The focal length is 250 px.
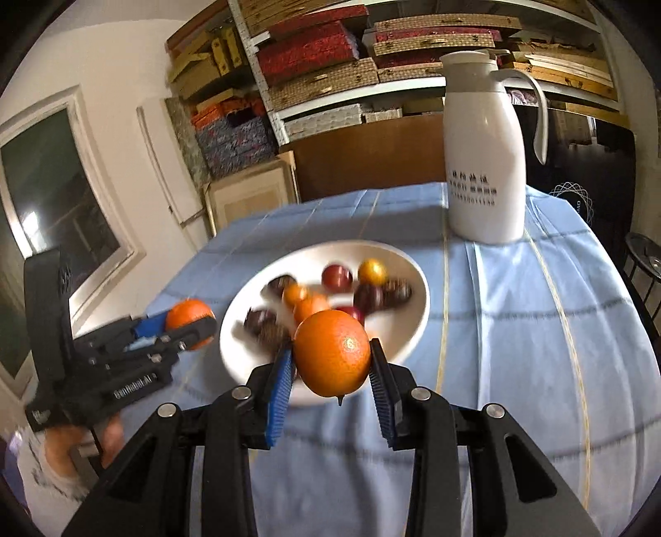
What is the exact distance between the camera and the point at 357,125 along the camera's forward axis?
100.5cm

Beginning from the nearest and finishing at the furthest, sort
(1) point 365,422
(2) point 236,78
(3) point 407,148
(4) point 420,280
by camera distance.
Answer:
(1) point 365,422, (4) point 420,280, (3) point 407,148, (2) point 236,78

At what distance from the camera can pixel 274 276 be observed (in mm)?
382

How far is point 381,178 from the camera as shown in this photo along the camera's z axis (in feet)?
3.631

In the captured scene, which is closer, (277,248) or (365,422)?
(365,422)

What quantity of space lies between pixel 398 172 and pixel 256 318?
3.377 ft

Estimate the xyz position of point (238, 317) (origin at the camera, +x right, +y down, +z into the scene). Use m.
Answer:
(-0.128, 0.049, 0.329)

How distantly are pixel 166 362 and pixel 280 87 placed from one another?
1283mm

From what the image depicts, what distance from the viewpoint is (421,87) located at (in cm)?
80.5

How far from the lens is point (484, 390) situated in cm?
18.6

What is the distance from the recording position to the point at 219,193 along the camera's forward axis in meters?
1.361

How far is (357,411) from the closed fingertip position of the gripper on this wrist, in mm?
118

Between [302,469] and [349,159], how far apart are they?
118.9 cm

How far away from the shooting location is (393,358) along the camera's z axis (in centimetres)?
20.9

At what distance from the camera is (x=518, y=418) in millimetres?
151

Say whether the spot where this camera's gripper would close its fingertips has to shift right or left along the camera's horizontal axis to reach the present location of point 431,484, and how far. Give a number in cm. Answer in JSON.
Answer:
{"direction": "right", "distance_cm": 2.2}

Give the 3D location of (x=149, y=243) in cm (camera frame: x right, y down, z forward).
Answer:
(-102.3, -21.3, 114.6)

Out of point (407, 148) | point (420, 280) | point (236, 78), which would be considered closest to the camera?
point (420, 280)

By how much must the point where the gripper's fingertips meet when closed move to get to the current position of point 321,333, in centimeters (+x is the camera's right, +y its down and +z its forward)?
(-0.6, -1.5, -2.3)

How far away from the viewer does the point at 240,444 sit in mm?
56

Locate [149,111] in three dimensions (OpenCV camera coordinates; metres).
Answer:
(-1.053, -0.980, 0.930)

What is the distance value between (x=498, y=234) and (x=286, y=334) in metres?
0.335

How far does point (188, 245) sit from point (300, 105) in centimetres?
104.3

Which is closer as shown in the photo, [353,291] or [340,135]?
[353,291]

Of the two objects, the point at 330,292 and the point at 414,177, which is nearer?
the point at 330,292

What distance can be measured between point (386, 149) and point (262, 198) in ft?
2.257

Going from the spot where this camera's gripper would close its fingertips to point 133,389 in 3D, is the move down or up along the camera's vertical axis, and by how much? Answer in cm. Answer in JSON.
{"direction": "down", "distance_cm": 2.5}
